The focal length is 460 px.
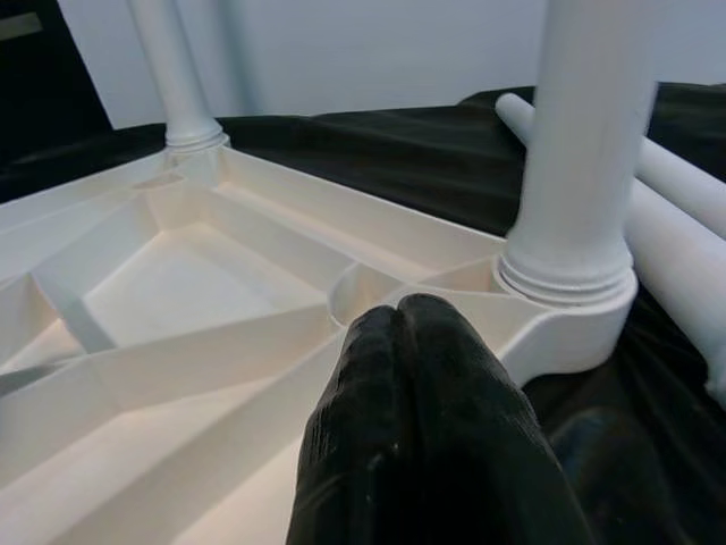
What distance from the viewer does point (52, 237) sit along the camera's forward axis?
29.0cm

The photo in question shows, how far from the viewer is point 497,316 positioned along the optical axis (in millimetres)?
190

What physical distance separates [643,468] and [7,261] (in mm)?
329

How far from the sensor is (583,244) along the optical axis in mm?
173

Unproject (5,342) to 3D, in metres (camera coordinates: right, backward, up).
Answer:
(-0.185, -0.236, -0.038)

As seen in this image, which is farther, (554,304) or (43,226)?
(43,226)

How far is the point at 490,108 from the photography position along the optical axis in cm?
51.3

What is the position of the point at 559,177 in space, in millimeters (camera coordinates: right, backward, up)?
(71, -166, 33)

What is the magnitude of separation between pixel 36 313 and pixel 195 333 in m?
0.121

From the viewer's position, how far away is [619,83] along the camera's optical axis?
0.143m

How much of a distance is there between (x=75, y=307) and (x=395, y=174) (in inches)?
10.24

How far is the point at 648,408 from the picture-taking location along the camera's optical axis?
175 millimetres

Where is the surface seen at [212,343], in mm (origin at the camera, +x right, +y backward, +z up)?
(-65, -197, -32)

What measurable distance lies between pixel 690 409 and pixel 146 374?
217mm

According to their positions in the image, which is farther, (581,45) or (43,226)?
(43,226)

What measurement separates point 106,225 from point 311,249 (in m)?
0.146

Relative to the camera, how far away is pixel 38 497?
17.2cm

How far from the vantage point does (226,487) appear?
0.162 meters

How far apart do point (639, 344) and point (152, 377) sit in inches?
8.34

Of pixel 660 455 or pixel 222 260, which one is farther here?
pixel 222 260

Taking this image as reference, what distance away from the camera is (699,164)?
1.057ft
